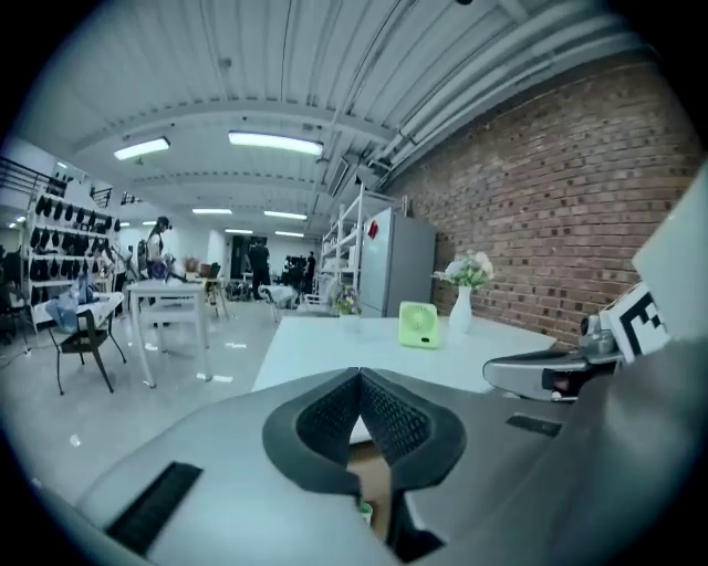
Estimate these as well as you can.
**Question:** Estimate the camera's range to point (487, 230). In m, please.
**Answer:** 1.042 m

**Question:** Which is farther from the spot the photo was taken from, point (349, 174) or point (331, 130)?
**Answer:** point (349, 174)

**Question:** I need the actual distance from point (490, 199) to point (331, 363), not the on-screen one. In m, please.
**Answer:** 1.492 m

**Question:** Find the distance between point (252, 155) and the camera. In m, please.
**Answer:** 2.148 m

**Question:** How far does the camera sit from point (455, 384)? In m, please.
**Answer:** 0.314 m

